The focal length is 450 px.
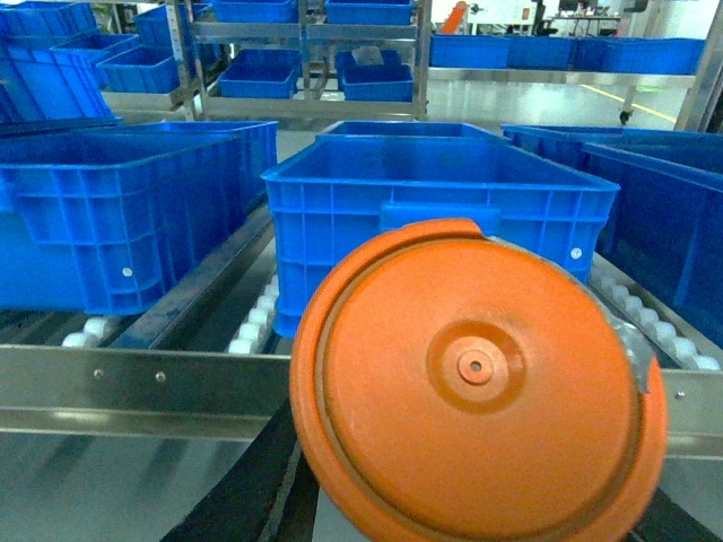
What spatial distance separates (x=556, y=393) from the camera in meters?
0.065

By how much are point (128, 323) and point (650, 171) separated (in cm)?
67.4

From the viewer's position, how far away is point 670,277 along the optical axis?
56.2 centimetres

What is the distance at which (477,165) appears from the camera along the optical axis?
2.620ft

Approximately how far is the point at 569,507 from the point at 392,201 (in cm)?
35.2

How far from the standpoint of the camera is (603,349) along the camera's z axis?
0.214ft

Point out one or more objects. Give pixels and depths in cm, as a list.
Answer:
- orange cap (475,384): 6.4 cm

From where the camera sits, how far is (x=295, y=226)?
0.415 m

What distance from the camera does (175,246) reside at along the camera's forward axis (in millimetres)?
557

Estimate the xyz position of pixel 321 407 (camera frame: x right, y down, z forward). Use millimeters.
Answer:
(-7, 18, 65)

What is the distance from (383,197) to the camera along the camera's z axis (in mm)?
399

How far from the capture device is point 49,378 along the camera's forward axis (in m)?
0.416

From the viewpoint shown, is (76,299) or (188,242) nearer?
(76,299)

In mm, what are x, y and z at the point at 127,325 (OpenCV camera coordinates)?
(-275, 51, 515)

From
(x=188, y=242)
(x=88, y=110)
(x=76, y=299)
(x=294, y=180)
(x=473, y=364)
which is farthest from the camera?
(x=88, y=110)

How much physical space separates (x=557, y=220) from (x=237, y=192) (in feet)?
1.875

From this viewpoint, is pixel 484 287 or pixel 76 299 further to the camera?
pixel 76 299

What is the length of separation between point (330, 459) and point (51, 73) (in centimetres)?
130.9
